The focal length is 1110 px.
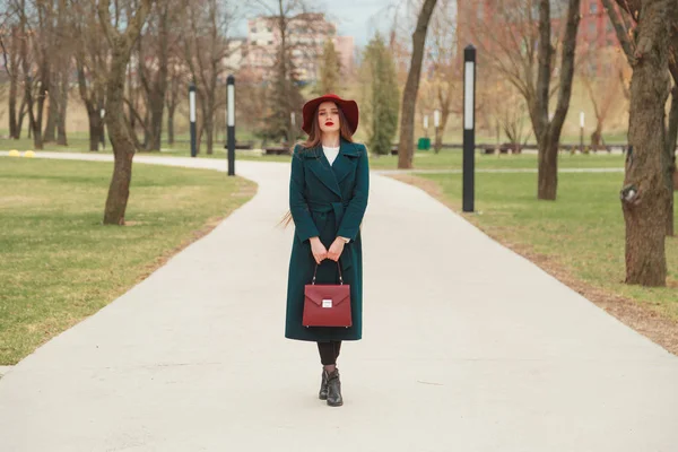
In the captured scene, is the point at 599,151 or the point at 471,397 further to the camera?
the point at 599,151

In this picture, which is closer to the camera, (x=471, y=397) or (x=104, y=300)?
(x=471, y=397)

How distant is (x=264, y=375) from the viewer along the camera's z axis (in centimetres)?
682

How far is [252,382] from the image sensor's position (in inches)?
261

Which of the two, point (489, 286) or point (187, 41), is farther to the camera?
point (187, 41)

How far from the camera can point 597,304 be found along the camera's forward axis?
400 inches

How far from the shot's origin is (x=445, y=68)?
69250 millimetres

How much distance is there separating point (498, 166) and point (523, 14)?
7.49 metres

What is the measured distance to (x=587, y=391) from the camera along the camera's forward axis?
6418 millimetres

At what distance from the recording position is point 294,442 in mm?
5352

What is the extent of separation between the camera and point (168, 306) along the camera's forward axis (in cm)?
955

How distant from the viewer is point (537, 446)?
17.3 ft

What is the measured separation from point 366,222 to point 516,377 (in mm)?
11521

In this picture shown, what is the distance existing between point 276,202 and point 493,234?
7.13m

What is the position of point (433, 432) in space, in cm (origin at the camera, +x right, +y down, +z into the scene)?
(47, 103, 552)

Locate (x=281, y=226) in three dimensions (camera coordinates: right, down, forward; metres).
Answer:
(-0.93, 0.01, 17.98)

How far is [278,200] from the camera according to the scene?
23.9 m

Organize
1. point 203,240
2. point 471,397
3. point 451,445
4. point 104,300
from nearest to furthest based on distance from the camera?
point 451,445 → point 471,397 → point 104,300 → point 203,240

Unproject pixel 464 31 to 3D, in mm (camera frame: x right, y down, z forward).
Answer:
(5399, -8352, 47500)

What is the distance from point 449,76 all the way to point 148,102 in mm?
18679

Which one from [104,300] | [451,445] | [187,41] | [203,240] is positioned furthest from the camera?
[187,41]

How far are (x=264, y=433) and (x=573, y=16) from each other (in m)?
18.8

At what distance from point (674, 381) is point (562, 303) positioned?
10.5 ft
